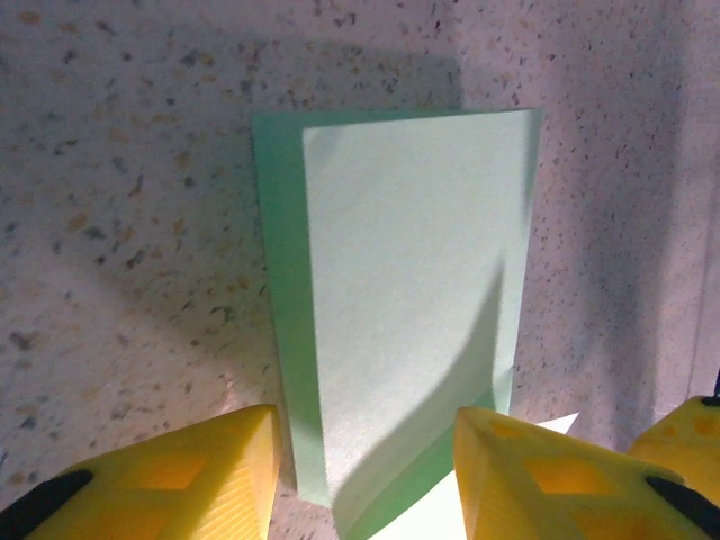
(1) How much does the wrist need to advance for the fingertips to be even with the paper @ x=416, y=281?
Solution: around 2.5 cm
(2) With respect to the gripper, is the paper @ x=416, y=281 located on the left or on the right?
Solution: right
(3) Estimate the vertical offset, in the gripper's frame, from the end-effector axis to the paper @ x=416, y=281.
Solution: up 2.2 cm
